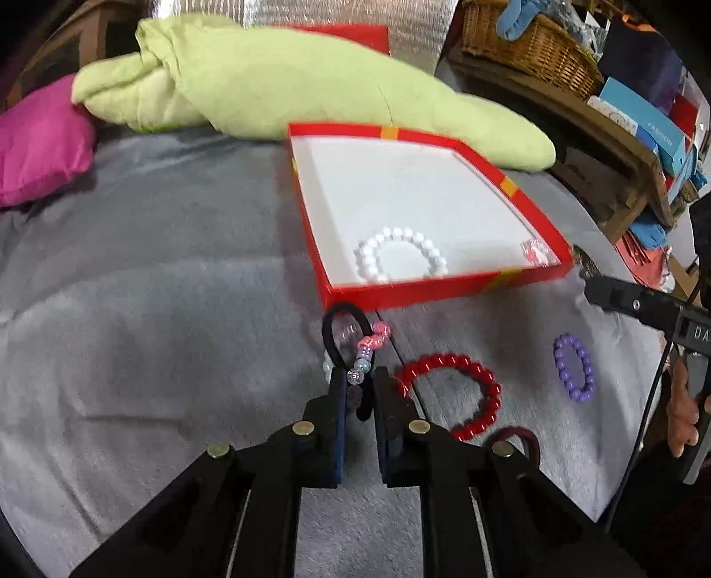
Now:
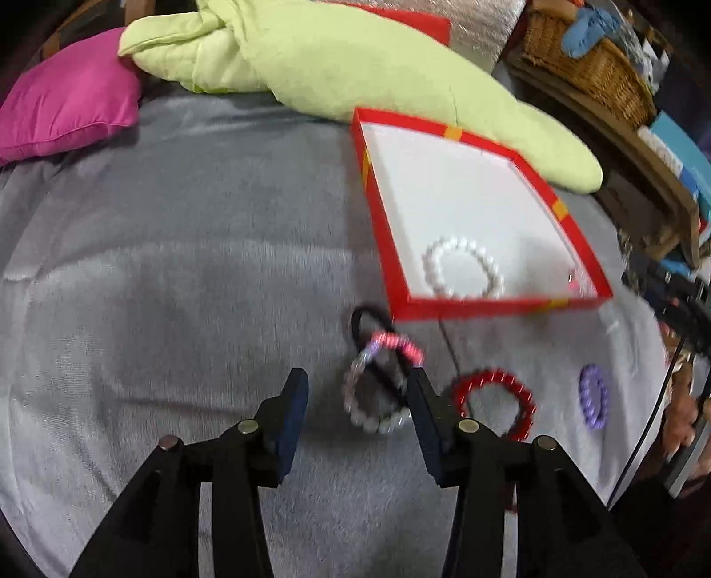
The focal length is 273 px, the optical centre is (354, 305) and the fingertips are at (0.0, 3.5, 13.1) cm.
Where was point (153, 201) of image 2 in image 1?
[108, 237]
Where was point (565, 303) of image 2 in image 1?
[517, 273]
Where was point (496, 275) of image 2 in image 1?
[437, 258]
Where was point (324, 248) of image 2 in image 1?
[256, 257]
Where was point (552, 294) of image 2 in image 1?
[503, 267]
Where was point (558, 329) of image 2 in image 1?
[518, 303]
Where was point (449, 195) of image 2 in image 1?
[385, 190]
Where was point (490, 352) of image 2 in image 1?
[438, 334]
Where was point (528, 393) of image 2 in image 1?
[490, 372]
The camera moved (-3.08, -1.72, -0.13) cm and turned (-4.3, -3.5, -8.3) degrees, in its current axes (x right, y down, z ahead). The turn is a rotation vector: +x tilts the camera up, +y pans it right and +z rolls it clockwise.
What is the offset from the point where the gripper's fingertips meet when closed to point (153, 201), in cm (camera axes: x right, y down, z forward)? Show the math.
Match in image 1: (108, 237)
Lens distortion: too large to triangulate
Depth by eye ≈ 17.8 cm
Right of the camera ≈ -17.7 cm
Down from the camera ≈ -9.1 cm
From the fingertips = (right, down, depth) − fingertips = (-17.7, -9.1, 17.8) − (0.0, 3.5, 13.1) = (-17.7, -12.6, 4.7) cm
Between the fingers? no
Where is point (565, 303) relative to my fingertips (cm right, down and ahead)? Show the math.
Match in image 1: (517, 273)
Lens distortion: significant, but it mostly cancels in the depth
With the camera's turn undone = (517, 273) rotated by (4.3, 3.5, 8.3) degrees = (547, 277)
Disparity in y = 277 − 303 = -26 px
Pixels from centre = 277 − 305 = -28 px
Depth = (focal length × move down − pixels from centre × move ahead) ÷ disparity = (273 × (-1.72) − (-28) × (-0.13)) ÷ (-26) = (-469.56 − 3.64) ÷ (-26) = -473.2 ÷ (-26) = 18.2 cm
Right of the camera ≈ 17.9 cm
Down from the camera ≈ -0.1 cm
From the fingertips = (right, down, depth) − fingertips = (17.9, -0.1, 18.2) − (0.0, 3.5, 13.1) = (17.9, -3.6, 5.1) cm
Between the fingers? no
